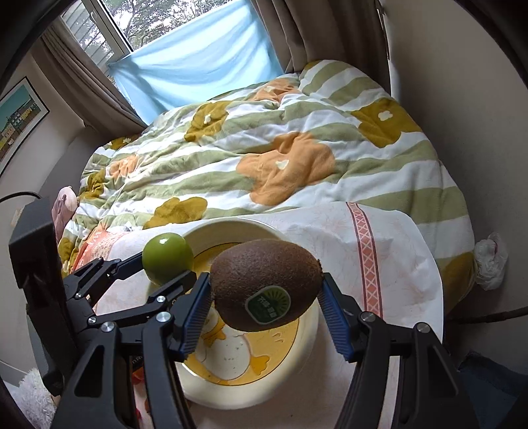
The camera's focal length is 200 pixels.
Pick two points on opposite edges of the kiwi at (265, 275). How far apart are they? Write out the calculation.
Real size: about 4.7 cm
Opposite edges: (258, 239), (276, 327)
Size in the image = sqrt((276 - 258)^2 + (327 - 239)^2) = 90 px
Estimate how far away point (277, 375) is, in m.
0.137
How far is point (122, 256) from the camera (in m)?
0.311
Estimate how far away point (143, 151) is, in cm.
90.0
